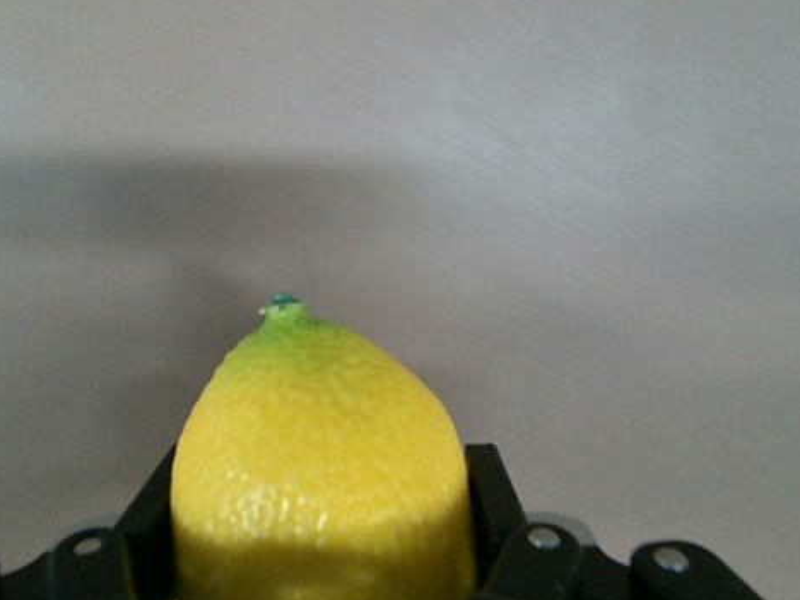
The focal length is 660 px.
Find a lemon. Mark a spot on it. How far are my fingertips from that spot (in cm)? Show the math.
Where the fingertips would meet: at (334, 467), depth ≈ 16.4 cm
Lemon: at (318, 498), depth ≈ 11.8 cm
Ahead = object depth - fingertip depth = 11.8 - 16.4 = -4.6 cm
Right of the fingertips ≈ 0.0 cm
Down from the fingertips ≈ -1.1 cm
Distance = √(ahead² + right² + down²) = √((-4.6)² + 0.0² + (-1.1)²) = 4.7 cm
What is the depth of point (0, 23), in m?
0.23
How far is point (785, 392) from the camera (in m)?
0.24
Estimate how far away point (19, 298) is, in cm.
23.5
